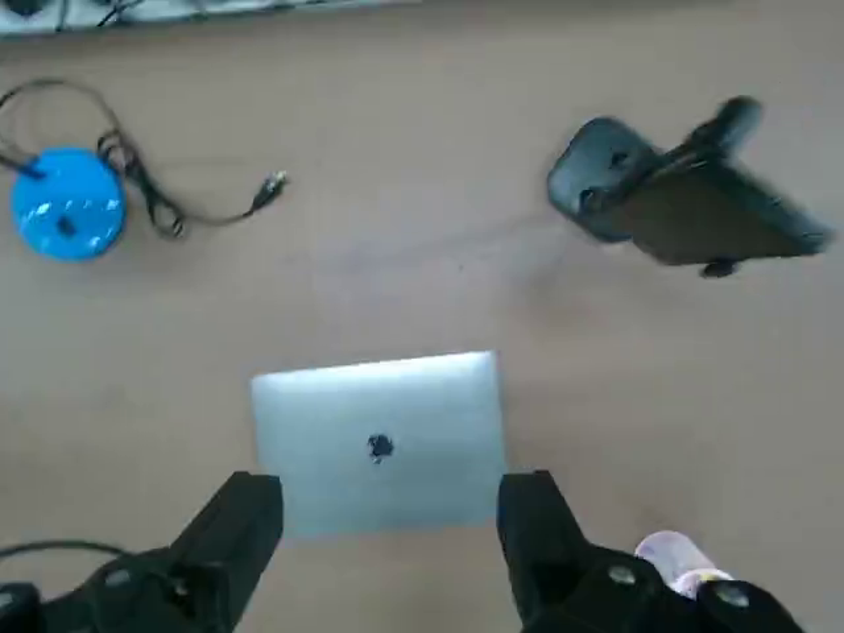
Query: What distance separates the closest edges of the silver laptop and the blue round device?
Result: About 24 centimetres
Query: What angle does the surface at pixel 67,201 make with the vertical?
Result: About 88 deg
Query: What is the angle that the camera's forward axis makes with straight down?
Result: About 3 deg
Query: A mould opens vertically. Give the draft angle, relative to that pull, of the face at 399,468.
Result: About 89 deg
